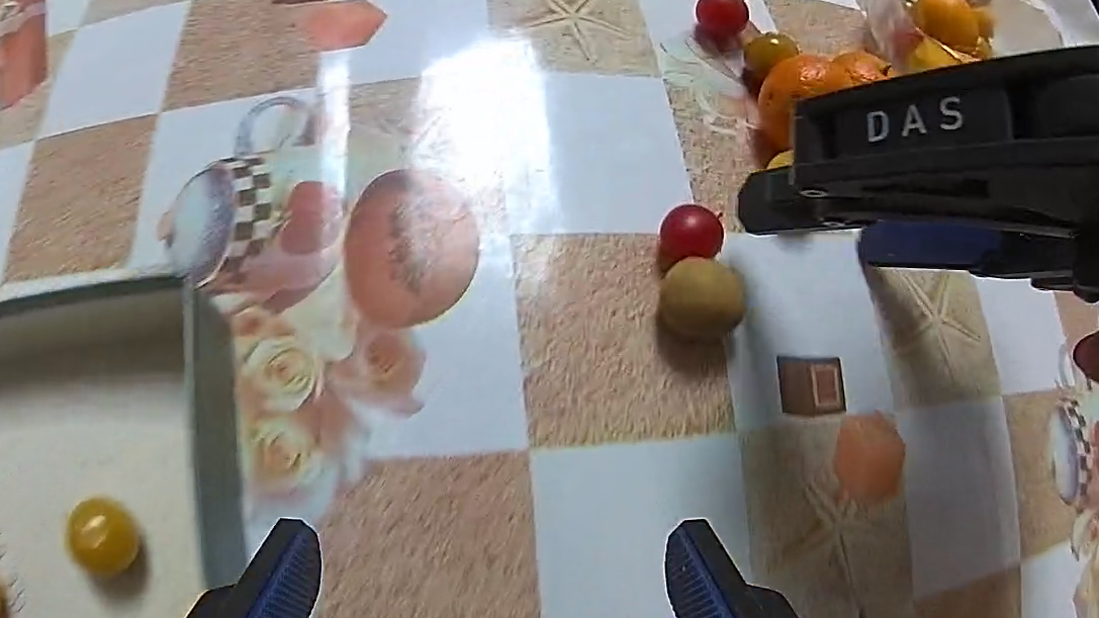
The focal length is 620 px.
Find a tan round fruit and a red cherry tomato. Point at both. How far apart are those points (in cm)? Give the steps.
Tan round fruit: pixel (702, 293), depth ≈ 16.7 cm
Red cherry tomato: pixel (691, 230), depth ≈ 17.7 cm
Difference in the image plane ≈ 2.0 cm
Depth difference = 17.7 − 16.7 = 1.0 cm
Straight-line distance = √(difference in the image plane² + depth difference²) = √(2.0² + 1.0²) = 2.2 cm
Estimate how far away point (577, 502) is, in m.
0.171
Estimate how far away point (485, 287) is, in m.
0.186
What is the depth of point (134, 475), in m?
0.161
